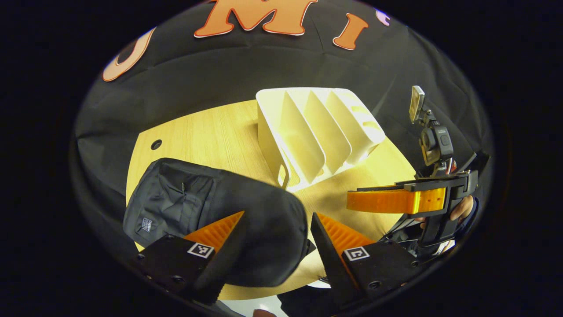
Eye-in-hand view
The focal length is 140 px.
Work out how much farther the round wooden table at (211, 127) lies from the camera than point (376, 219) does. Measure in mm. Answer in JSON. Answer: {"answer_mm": 106}
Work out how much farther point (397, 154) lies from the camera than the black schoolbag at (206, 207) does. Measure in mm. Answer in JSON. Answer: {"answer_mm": 269}
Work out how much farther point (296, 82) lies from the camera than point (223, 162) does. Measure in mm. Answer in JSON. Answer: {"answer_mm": 148}
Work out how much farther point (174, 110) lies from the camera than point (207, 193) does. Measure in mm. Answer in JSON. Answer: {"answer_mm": 112}
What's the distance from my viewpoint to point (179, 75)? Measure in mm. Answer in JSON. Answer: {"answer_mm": 279}
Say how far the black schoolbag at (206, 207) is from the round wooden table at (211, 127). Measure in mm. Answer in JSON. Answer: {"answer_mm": 321}
